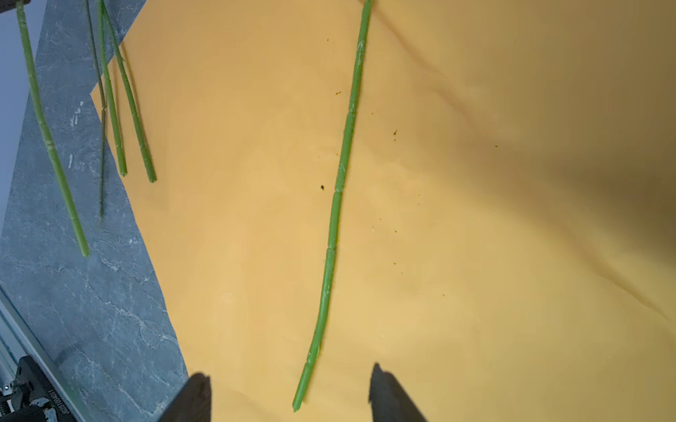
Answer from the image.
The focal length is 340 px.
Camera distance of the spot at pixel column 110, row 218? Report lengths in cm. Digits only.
34.6

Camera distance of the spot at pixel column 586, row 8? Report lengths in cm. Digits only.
18.1

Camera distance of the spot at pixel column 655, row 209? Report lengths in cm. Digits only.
17.1

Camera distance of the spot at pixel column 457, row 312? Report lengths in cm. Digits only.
20.3

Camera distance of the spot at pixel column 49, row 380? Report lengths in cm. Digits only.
38.8

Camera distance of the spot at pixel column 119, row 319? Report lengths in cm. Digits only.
33.4

